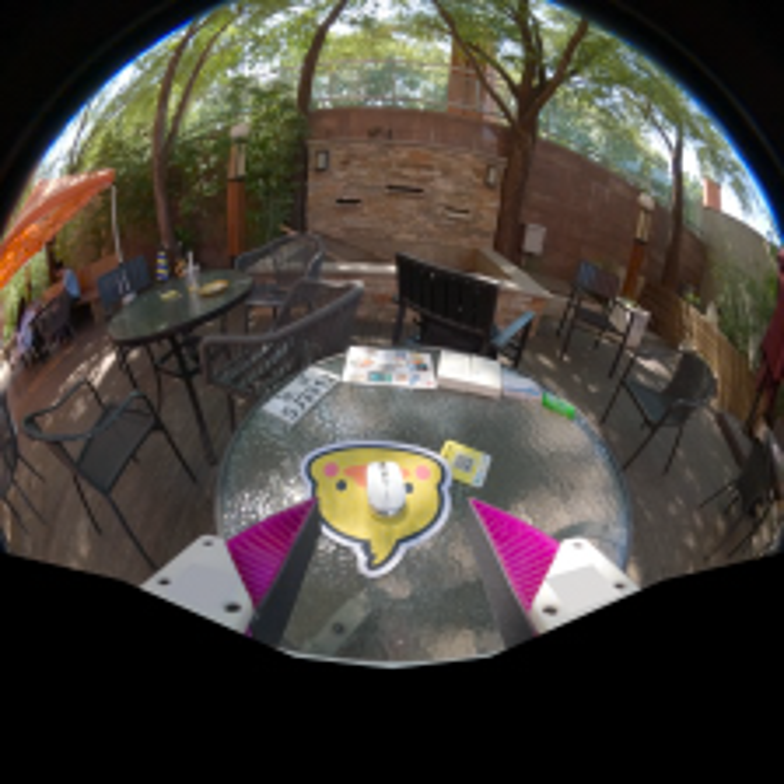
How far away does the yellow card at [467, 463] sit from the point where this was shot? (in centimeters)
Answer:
51.9 cm
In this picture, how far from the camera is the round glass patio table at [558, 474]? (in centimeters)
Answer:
50.6 cm
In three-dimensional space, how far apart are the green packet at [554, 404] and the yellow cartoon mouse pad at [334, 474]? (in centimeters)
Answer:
51.6 cm
